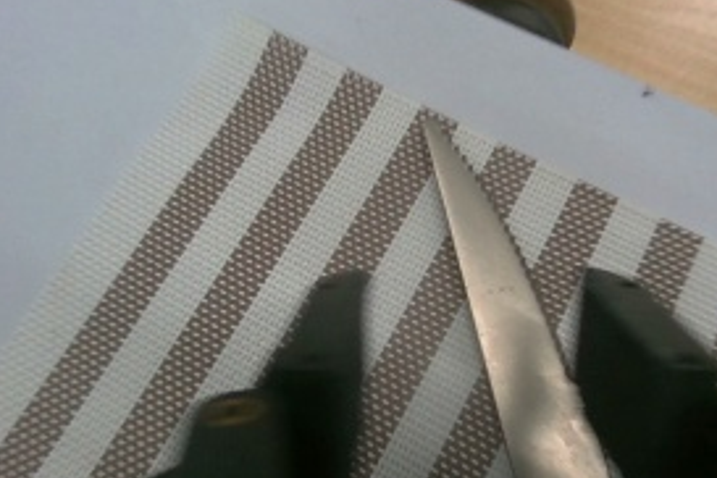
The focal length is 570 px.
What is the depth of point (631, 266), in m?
0.139
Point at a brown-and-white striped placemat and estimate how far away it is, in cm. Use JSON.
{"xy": [274, 195], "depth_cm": 14.7}
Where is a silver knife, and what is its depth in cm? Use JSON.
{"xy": [560, 474], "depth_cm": 9.8}
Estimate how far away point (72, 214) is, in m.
0.147
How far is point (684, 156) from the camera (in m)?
0.146
